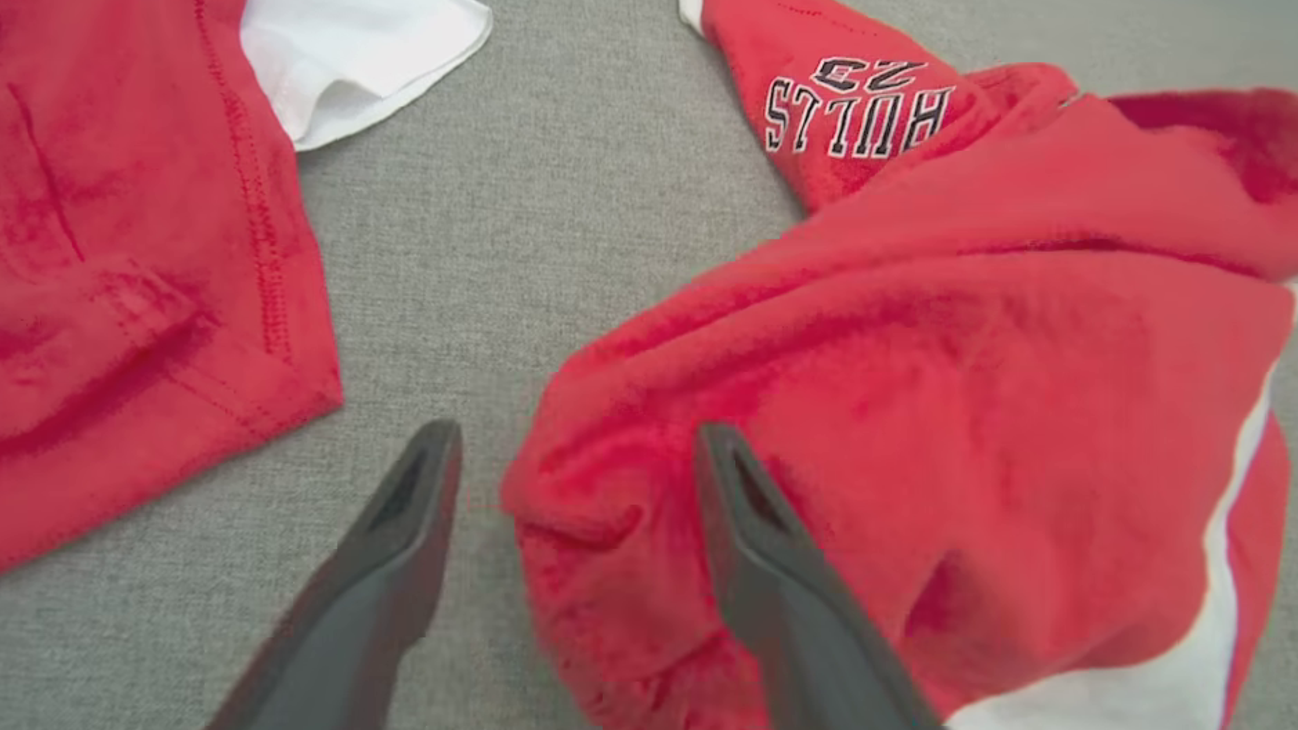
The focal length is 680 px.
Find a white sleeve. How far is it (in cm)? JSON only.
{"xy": [358, 31], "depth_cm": 21.7}
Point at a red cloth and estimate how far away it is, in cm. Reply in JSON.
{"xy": [2, 321], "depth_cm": 14.6}
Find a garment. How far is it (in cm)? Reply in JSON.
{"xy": [984, 353], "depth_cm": 12.0}
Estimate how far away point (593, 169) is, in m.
0.216
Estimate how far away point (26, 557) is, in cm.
14.5
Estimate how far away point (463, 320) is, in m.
0.187
